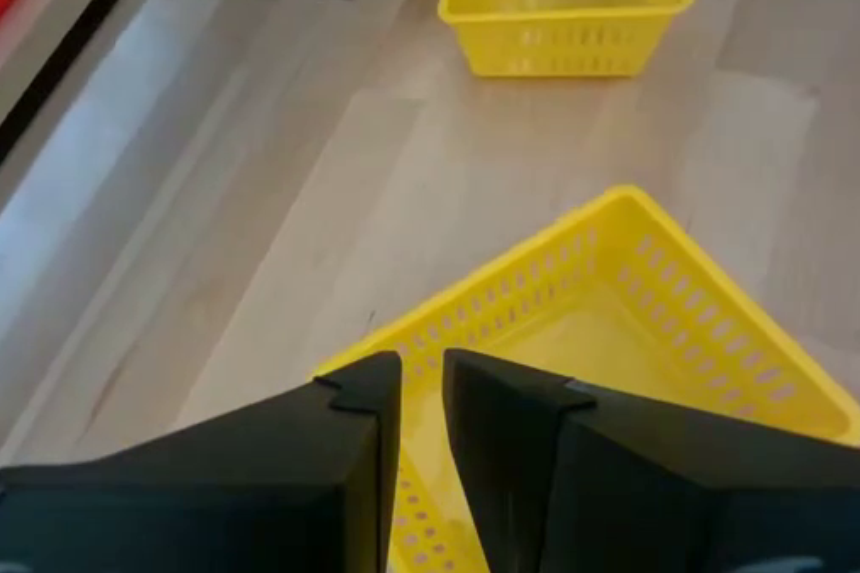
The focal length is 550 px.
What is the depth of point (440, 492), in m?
0.24
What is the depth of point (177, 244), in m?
0.33
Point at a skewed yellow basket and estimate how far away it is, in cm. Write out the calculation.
Location: (547, 26)
Edges: (453, 26), (667, 26)
Apparent size = 667 − 453 = 214 px
Actual size ≈ 10.3 cm
Depth = focal length × actual size / apparent size = 550 × 10.3 / 214 = 26.5 cm
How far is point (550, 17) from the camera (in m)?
0.27
